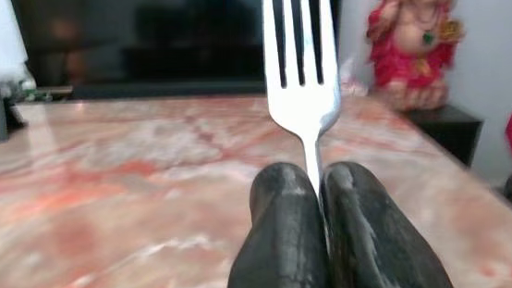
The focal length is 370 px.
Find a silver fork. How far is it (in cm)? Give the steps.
Position in the image: (305, 109)
Edge pixels: (267, 88), (339, 81)
Apparent span = √((339 − 267)² + (88 − 81)²) = 72 px
True span ≈ 2.3 cm
Distance = focal length × true span / apparent span = 370 × 2.3 / 72 = 11.8 cm
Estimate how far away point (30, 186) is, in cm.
45.1
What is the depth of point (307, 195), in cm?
8.1
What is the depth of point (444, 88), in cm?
132.2
